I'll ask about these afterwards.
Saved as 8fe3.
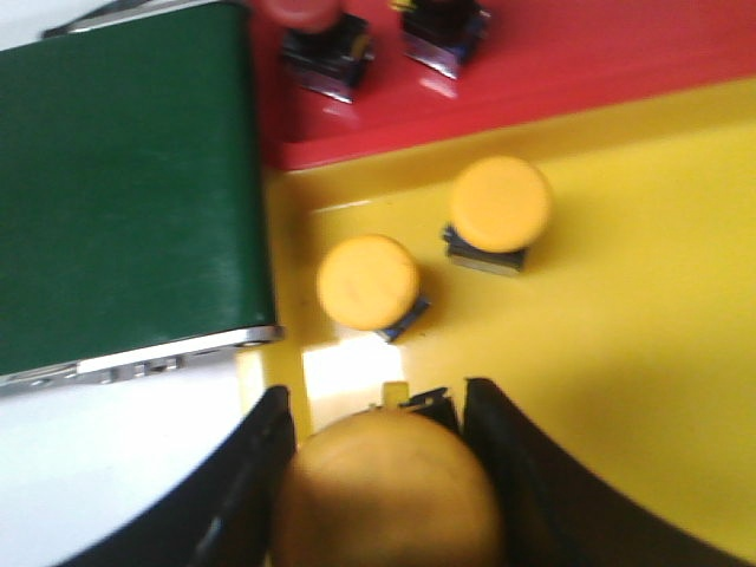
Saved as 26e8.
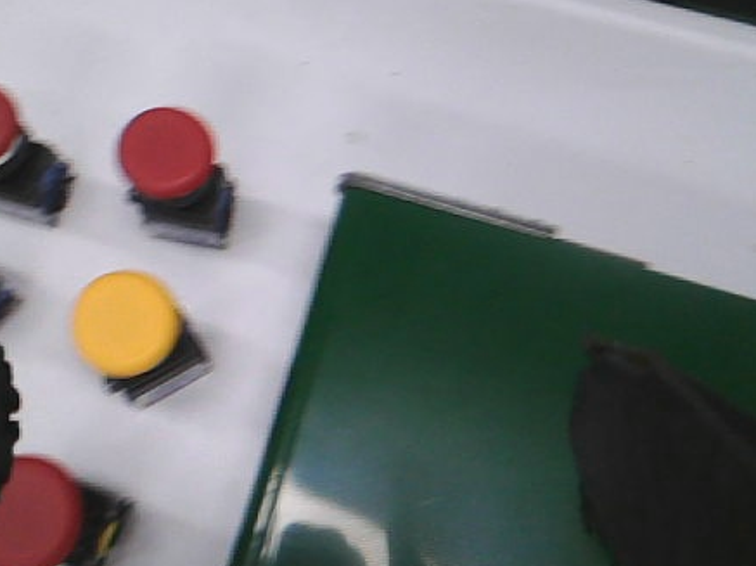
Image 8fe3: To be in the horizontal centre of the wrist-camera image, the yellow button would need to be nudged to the left.
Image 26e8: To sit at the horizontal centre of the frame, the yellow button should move right.
